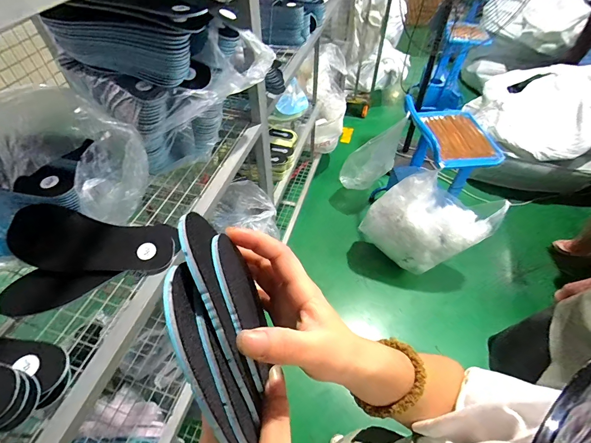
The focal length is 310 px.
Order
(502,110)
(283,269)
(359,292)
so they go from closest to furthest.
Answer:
(283,269)
(359,292)
(502,110)

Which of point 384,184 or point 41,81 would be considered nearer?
point 41,81

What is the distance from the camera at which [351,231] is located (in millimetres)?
1777

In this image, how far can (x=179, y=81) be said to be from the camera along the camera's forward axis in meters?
0.530

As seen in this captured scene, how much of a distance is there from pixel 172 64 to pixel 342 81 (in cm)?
173.3

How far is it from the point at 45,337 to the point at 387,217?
116.1 centimetres

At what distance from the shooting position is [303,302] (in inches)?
8.42

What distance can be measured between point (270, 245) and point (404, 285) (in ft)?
5.287

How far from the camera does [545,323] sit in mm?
724

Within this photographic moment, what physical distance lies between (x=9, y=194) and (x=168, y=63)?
320 millimetres

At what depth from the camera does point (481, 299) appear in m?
1.598

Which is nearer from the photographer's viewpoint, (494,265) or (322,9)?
(322,9)

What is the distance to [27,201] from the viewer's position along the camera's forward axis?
500 mm

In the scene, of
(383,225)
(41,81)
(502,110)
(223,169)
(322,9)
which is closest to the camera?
(223,169)

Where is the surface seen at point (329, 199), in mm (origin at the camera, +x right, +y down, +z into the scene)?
(211, -136, 1917)

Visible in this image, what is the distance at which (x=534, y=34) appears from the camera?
1.829 meters

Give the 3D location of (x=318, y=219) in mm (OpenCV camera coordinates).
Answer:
(132, -12, 1791)

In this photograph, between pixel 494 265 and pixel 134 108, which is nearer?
pixel 134 108

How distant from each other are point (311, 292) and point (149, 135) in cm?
45.6

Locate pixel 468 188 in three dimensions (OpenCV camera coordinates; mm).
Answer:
(969, -187, 1745)

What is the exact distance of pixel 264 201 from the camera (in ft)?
3.022

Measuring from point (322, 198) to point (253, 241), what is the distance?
5.313ft

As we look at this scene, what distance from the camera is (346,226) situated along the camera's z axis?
1.791m
